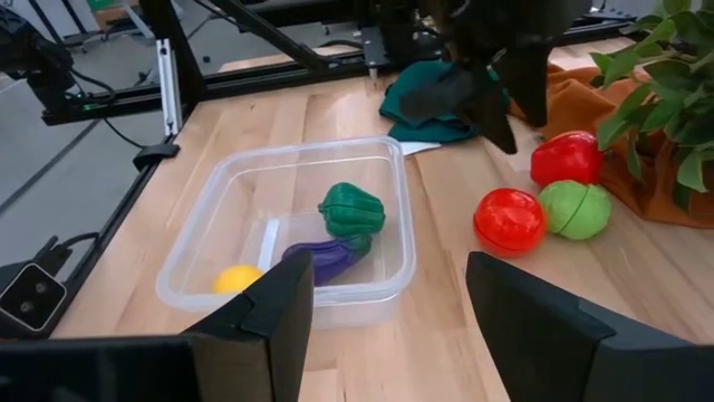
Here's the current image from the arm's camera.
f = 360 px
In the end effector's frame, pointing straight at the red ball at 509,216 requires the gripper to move down.
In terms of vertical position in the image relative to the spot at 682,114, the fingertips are further down.
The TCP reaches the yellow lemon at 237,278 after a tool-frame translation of 9.4 centimetres to the left, 8.7 centimetres down and 12.9 centimetres forward.
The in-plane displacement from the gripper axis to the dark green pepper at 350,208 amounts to 1.3 centimetres to the left and 5.3 centimetres down.
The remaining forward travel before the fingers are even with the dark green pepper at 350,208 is 18.2 centimetres.
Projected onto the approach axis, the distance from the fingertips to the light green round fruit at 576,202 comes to 16.4 centimetres.
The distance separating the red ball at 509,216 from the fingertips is 19.6 centimetres.
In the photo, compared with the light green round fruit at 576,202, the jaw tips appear lower.
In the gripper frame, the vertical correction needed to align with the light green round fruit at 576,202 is 4.2 centimetres down.
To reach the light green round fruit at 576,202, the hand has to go right.
